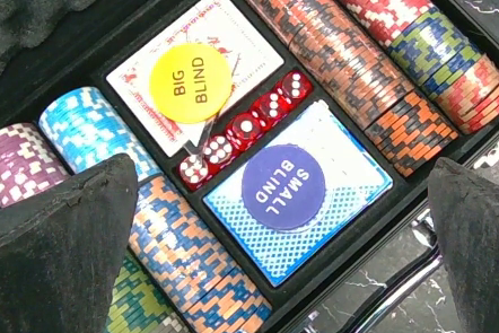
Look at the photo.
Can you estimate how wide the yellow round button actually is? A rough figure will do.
Probably around 2 inches.

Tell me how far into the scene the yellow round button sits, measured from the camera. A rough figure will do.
It's about 11 inches away.

